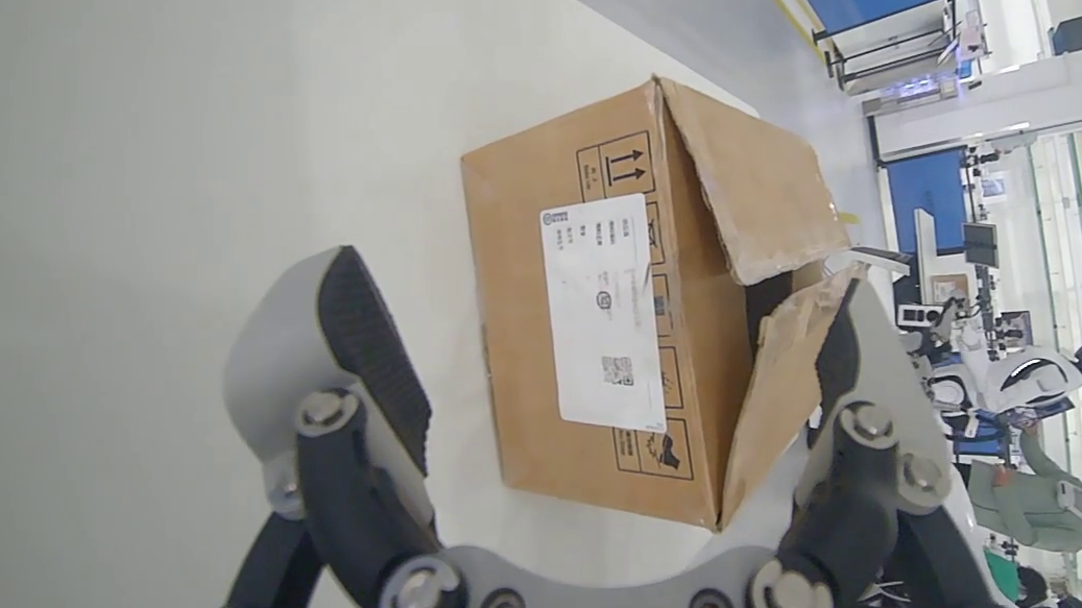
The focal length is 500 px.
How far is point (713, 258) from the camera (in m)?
0.287
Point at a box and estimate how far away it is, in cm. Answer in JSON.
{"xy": [598, 358], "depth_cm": 30.3}
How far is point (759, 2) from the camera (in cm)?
294.6
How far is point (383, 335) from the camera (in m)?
0.106
